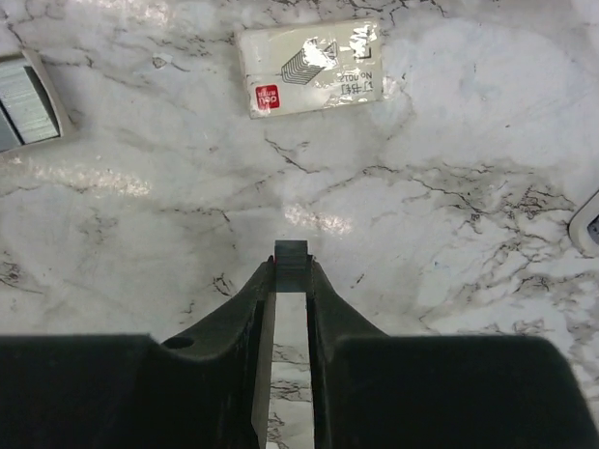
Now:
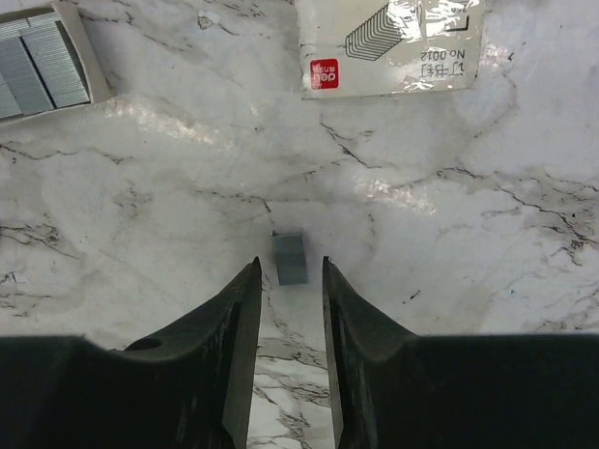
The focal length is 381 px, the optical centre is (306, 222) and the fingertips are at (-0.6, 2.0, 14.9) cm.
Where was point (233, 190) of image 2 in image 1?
[194, 205]
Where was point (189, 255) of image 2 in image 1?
[156, 272]
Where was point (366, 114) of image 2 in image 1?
[302, 128]
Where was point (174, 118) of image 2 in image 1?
[135, 145]
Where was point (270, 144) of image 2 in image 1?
[224, 161]
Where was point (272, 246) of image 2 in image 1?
[234, 252]
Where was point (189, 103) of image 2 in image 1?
[149, 132]
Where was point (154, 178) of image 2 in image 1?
[118, 202]
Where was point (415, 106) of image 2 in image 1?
[340, 118]
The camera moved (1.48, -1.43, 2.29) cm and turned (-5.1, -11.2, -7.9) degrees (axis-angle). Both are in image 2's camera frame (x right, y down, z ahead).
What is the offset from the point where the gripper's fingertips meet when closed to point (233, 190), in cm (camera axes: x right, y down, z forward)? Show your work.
Same point in image 1: (194, 205)
Lens distortion: small
Without the rotation = (194, 205) rotated by (5.1, 11.2, 7.9) degrees = (276, 162)
Parallax in x = 276 - 233 = 43 px
Pixels from centre = 276 - 306 = -30 px
Depth = (focal length * move right - pixels from centre * move ahead) / parallax = (381 * 1.48 - (-30) * 2.29) / 43 = (563.88 - (-68.7)) / 43 = 632.58 / 43 = 14.7 cm
Right of the camera = (x - centre x) * depth / focal length = (233 - 306) * 14.7 / 381 = -2.8 cm
Down from the camera = (y - centre y) * depth / focal length = (190 - 222) * 14.7 / 381 = -1.2 cm
From the fingertips = (right, down, depth) - fingertips = (-2.8, -1.2, 14.7) - (-0.6, 2.0, 14.9) = (-2.2, -3.2, -0.2) cm
Between the fingers? no
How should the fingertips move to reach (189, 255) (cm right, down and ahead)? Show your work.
Same point in image 1: (156, 272)
Lens distortion: small
Without the rotation = (156, 272) rotated by (5.1, 11.2, 7.9) degrees = (234, 221)
Parallax in x = 234 - 189 = 45 px
Pixels from centre = 234 - 306 = -72 px
Depth = (focal length * move right - pixels from centre * move ahead) / parallax = (381 * 1.48 - (-72) * 2.29) / 45 = (563.88 - (-164.88)) / 45 = 728.76 / 45 = 16.2 cm
Right of the camera = (x - centre x) * depth / focal length = (189 - 306) * 16.2 / 381 = -5.0 cm
Down from the camera = (y - centre y) * depth / focal length = (255 - 222) * 16.2 / 381 = 1.4 cm
From the fingertips = (right, down, depth) - fingertips = (-5.0, 1.4, 16.2) - (-0.6, 2.0, 14.9) = (-4.4, -0.6, 1.3) cm
Between the fingers? maybe
